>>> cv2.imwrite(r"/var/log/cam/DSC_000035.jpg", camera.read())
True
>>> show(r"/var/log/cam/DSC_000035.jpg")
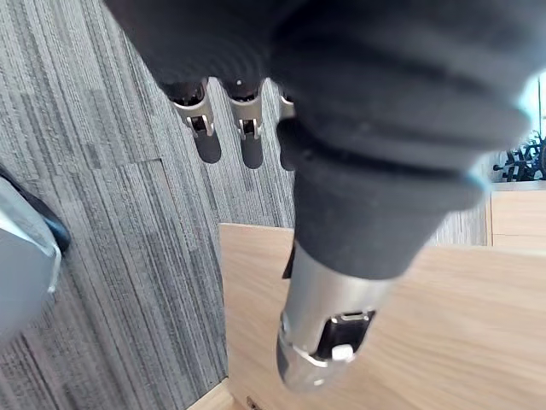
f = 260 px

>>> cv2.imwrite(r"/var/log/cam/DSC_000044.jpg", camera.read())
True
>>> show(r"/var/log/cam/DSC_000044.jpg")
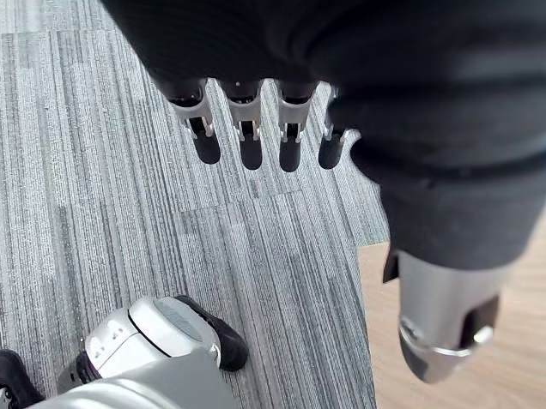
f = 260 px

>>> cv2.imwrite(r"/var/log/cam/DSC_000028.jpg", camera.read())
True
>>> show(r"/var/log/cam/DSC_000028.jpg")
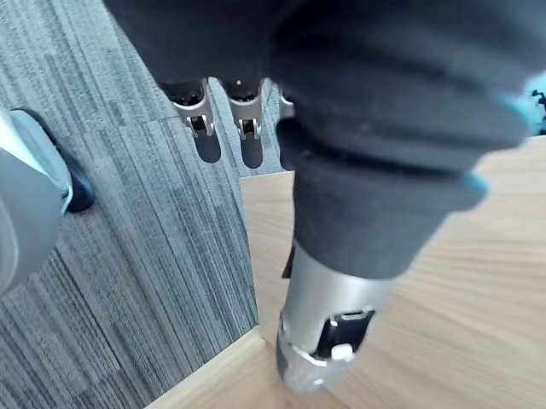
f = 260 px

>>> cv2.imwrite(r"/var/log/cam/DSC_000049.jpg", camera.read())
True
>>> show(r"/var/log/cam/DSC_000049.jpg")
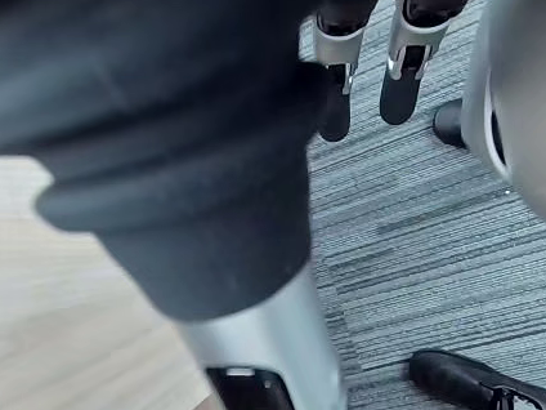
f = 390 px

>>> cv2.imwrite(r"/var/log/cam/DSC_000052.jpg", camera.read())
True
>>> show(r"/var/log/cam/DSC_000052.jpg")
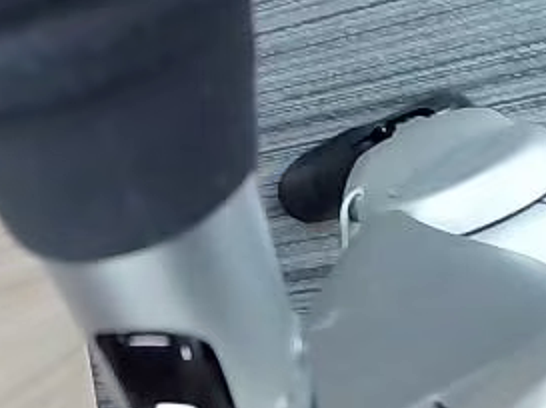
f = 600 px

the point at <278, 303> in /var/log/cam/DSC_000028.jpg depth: 58.2 cm.
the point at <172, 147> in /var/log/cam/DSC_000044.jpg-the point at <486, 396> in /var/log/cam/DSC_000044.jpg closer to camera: The point at <486, 396> in /var/log/cam/DSC_000044.jpg.
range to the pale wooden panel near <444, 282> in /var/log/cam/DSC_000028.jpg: 28.9 cm.
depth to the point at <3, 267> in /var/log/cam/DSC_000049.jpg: 23.0 cm.
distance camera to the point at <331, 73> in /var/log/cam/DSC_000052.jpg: 55.8 cm.
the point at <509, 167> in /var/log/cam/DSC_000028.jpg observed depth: 22.8 cm.
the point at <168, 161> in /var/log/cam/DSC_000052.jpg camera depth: 5.6 cm.
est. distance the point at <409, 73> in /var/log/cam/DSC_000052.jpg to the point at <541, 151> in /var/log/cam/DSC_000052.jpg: 26.6 cm.
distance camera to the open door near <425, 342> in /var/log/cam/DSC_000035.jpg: 28.2 cm.
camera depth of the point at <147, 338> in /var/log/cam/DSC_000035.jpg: 56.3 cm.
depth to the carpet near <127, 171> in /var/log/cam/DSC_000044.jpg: 57.3 cm.
